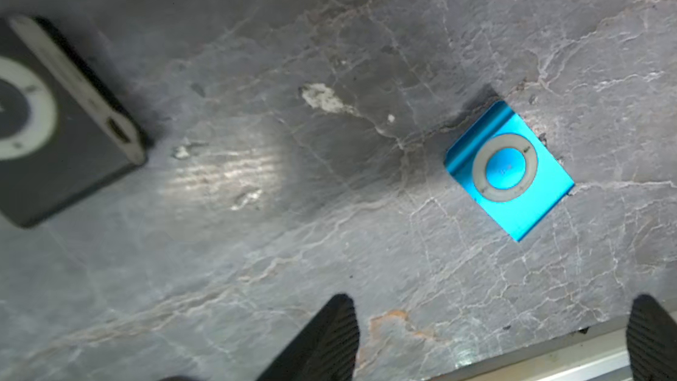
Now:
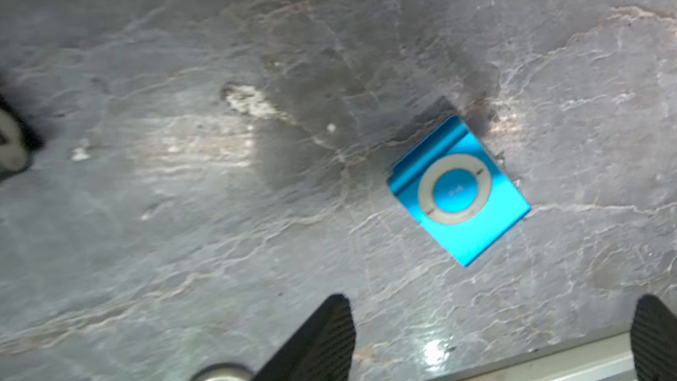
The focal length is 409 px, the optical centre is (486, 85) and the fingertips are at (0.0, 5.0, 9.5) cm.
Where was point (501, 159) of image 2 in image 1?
[544, 140]
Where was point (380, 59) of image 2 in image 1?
[432, 52]
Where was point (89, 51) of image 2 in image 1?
[190, 60]
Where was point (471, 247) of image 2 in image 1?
[522, 223]
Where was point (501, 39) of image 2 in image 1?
[537, 27]
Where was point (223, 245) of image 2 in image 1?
[301, 231]
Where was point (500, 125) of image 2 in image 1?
[541, 108]
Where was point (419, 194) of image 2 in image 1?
[473, 173]
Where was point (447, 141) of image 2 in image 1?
[495, 124]
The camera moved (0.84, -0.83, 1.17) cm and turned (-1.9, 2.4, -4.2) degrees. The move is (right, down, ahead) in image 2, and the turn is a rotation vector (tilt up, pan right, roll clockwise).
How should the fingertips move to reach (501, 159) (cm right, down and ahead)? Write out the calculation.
Match in image 1: (544, 140)
Lens distortion: small
Without the rotation = (544, 140) rotated by (1.9, -2.4, 4.2) degrees = (523, 129)
Parallax in y = 129 - 159 = -30 px
Pixels from centre = 129 - 85 = 44 px
Depth = (focal length × move down - pixels from centre × move ahead) / parallax = (409 × (-0.83) - 44 × 1.17) / (-30) = (-339.47 - 51.48) / (-30) = -390.95 / (-30) = 13.0 cm
Right of the camera ≈ 0.5 cm
Down from the camera ≈ 2.2 cm
Offset = (right, down, depth) - fingertips = (0.5, 2.2, 13.0) - (0.0, 5.0, 9.5) = (0.5, -2.8, 3.5) cm
Between the fingers? no
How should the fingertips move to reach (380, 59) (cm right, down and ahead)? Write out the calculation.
Match in image 1: (432, 52)
Lens distortion: small
Without the rotation = (432, 52) rotated by (1.9, -2.4, 4.2) degrees = (417, 34)
Parallax in x = 417 - 380 = 37 px
Pixels from centre = 417 - 486 = -69 px
Depth = (focal length × move right - pixels from centre × move ahead) / parallax = (409 × 0.84 - (-69) × 1.17) / 37 = (343.56 - (-80.73)) / 37 = 424.29 / 37 = 11.5 cm
Right of the camera = (x - centre x) × depth / focal length = (380 - 486) × 11.5 / 409 = -3.0 cm
Down from the camera = (y - centre y) × depth / focal length = (59 - 85) × 11.5 / 409 = -0.7 cm
Offset = (right, down, depth) - fingertips = (-3.0, -0.7, 11.5) - (0.0, 5.0, 9.5) = (-3.0, -5.7, 2.0) cm
Between the fingers? no
